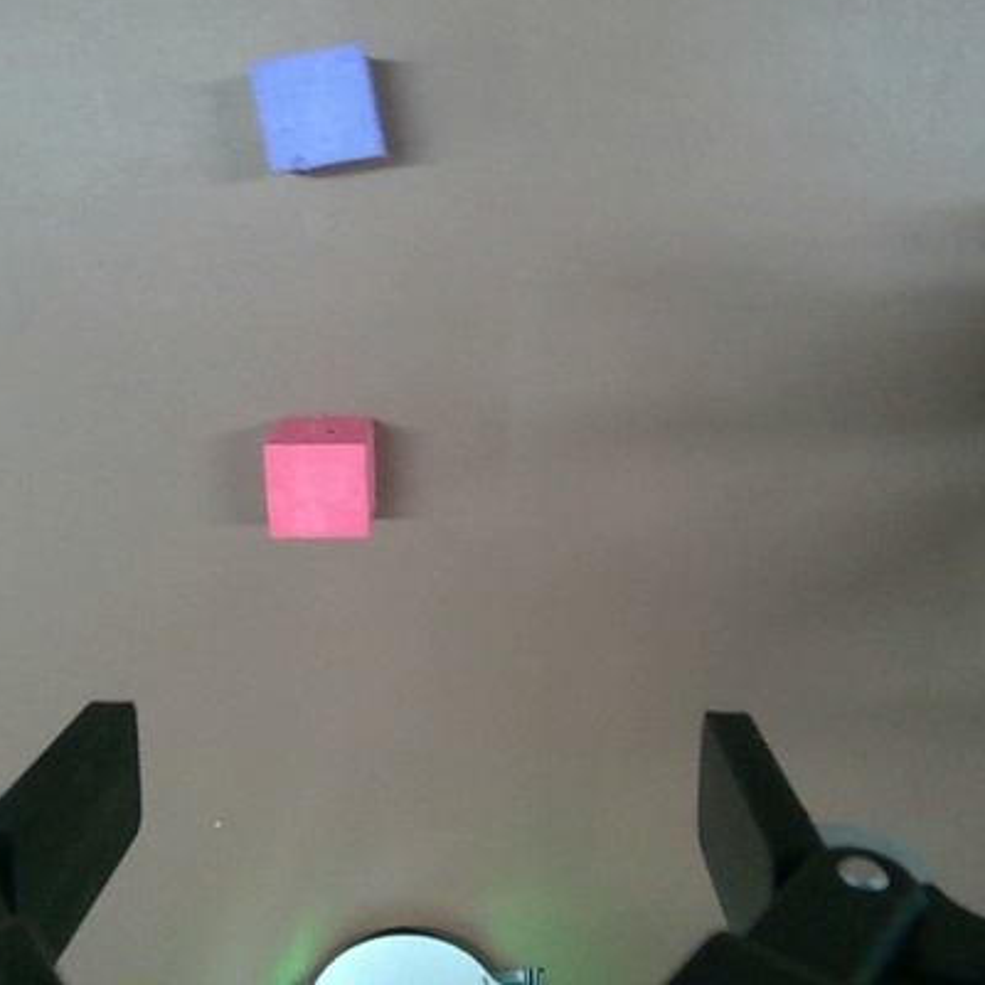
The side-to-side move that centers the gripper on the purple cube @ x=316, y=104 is 80 mm to the left.
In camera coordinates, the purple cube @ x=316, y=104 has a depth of 519 mm.
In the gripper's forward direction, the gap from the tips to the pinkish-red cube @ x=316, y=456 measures 404 mm.
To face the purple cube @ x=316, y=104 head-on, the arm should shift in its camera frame up.
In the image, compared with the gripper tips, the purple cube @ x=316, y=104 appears higher.
